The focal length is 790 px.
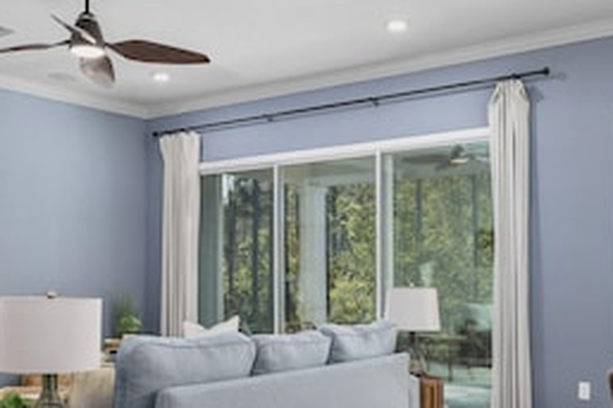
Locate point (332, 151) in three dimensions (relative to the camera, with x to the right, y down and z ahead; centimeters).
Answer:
(23, -44, 687)

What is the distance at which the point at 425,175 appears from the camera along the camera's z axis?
6343 millimetres

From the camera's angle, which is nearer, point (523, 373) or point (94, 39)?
point (94, 39)

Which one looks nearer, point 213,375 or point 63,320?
point 63,320

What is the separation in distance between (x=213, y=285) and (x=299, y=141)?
66.6 inches

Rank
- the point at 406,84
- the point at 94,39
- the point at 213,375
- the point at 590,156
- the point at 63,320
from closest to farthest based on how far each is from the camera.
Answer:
the point at 63,320, the point at 213,375, the point at 94,39, the point at 590,156, the point at 406,84

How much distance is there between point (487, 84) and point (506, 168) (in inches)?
27.2

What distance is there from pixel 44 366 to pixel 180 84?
505cm

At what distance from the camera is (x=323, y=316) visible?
6923 millimetres

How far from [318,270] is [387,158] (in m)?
1.21

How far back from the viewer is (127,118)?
26.6 feet

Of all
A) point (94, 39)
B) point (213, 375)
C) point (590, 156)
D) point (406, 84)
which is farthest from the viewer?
point (406, 84)

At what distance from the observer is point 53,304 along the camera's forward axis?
8.47ft

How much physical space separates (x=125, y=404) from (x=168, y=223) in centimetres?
500

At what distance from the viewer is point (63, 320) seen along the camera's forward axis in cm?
258

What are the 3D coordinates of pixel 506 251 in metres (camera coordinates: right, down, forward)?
(1.45, 0.35, 5.62)

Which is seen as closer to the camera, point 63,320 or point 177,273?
point 63,320

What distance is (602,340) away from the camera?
5.22 m

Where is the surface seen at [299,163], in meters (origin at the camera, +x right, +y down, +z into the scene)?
(-0.06, -0.35, 7.17)

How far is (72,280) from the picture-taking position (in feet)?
24.1

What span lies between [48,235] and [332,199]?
2.59 m

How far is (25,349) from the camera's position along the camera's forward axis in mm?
2542

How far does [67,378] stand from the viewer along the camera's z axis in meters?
5.67
